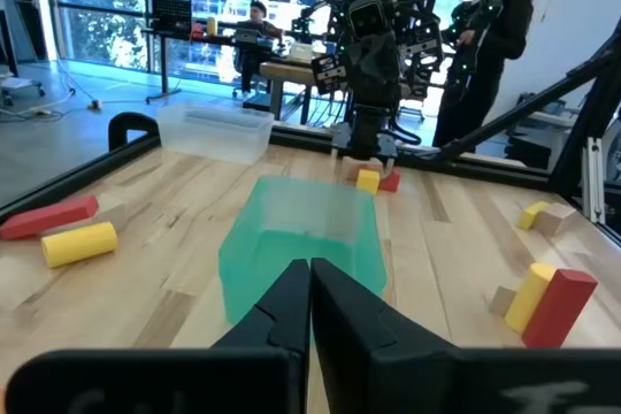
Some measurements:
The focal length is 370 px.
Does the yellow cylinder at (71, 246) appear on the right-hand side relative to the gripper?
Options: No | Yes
No
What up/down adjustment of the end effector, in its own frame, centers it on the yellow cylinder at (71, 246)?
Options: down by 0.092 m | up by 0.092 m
down by 0.092 m
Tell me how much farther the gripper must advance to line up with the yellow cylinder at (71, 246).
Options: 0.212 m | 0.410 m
0.212 m
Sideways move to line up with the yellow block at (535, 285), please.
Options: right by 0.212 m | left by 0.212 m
right by 0.212 m
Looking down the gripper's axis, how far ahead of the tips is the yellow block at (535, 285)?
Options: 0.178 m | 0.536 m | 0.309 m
0.178 m
